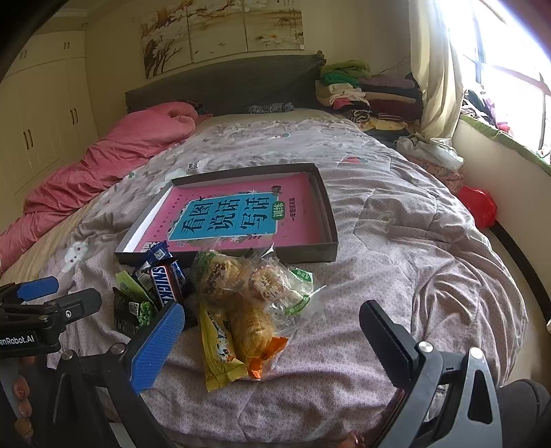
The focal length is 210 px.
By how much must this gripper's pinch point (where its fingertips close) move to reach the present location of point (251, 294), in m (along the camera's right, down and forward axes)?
(-0.018, 0.005, 0.033)

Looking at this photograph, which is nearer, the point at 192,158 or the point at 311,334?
the point at 311,334

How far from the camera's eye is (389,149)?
56.2 cm

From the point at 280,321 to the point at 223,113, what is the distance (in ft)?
6.92

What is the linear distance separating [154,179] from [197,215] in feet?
0.83

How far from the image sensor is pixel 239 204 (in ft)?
1.13

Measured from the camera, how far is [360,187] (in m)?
0.35

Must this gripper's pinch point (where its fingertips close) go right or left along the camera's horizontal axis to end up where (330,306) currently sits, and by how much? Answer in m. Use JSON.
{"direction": "right", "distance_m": 0.054}

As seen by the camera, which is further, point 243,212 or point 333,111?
point 333,111

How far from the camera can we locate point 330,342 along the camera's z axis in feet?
0.54

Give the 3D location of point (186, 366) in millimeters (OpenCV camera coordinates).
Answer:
(-79, 114, 157)

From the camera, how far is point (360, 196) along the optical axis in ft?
1.03

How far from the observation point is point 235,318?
175mm

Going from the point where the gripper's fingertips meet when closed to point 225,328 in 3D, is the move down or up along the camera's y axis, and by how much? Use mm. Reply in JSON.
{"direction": "down", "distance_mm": 42}

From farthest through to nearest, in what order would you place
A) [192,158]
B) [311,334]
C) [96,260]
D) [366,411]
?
1. [192,158]
2. [96,260]
3. [311,334]
4. [366,411]

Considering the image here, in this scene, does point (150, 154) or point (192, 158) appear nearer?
point (192, 158)

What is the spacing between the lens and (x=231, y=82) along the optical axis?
159.7 cm

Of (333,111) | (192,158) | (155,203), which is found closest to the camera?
(155,203)

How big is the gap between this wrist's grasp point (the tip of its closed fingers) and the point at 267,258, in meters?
0.05

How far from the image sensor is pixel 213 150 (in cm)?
63.1

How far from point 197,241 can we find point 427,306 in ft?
1.00

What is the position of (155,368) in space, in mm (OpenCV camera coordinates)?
(-49, 53, 67)

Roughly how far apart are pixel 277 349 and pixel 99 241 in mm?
397

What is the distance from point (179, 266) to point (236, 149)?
52.8 cm

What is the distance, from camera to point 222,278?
0.18 metres

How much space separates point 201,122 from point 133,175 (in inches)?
47.16

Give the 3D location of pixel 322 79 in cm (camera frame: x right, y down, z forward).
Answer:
(43.2, -140.2, 139.8)
